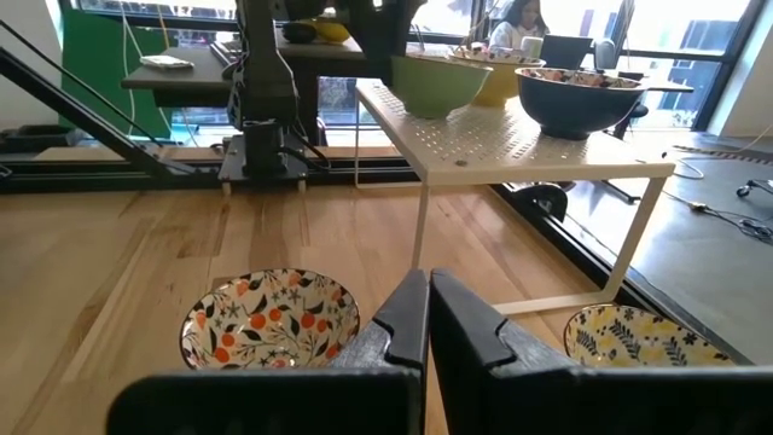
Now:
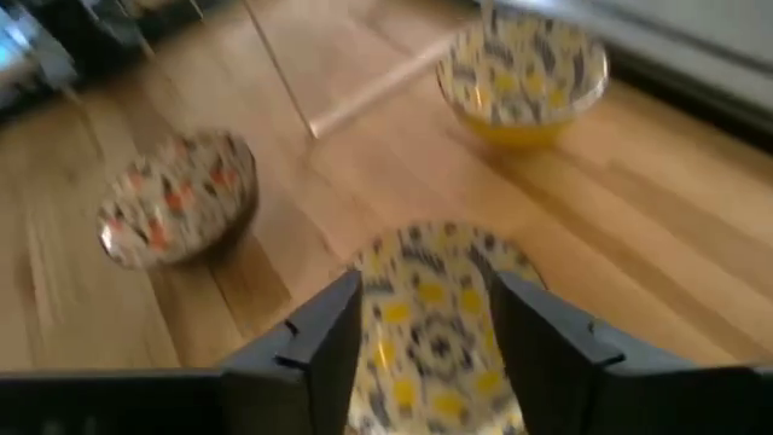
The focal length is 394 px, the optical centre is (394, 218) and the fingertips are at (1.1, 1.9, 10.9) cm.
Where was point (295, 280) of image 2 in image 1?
out of view
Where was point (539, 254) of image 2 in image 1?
out of view
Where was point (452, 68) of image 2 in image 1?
[578, 330]
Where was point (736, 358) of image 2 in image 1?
out of view
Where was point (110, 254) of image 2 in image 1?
[183, 344]
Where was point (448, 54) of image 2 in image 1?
[578, 318]
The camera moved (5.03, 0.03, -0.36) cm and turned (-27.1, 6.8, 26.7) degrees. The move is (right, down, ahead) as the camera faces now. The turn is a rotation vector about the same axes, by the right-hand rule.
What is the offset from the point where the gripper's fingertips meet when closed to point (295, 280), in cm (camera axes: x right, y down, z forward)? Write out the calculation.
Match in image 1: out of view, so can't triangulate
Depth ≈ 28.9 cm
Right of the camera = (x − centre x) × depth / focal length = (295 − 394) × 28.9 / 394 = -7.3 cm
Down from the camera = (y − centre y) × depth / focal length = (280 − 218) × 28.9 / 394 = 4.5 cm
From the fingertips = (right, down, depth) − fingertips = (-7.3, 4.5, 28.9) − (1.1, 1.9, 10.9) = (-8.4, 2.6, 18.0) cm
Is that point where the fingertips would close? no
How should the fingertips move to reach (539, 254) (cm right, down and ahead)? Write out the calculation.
Match in image 1: out of view, so can't triangulate
Depth ≈ 26.5 cm
Right of the camera = (x − centre x) × depth / focal length = (539 − 394) × 26.5 / 394 = 9.8 cm
Down from the camera = (y − centre y) × depth / focal length = (254 − 218) × 26.5 / 394 = 2.4 cm
From the fingertips = (right, down, depth) − fingertips = (9.8, 2.4, 26.5) − (1.1, 1.9, 10.9) = (8.7, 0.5, 15.6) cm
Is that point where the fingertips would close? no
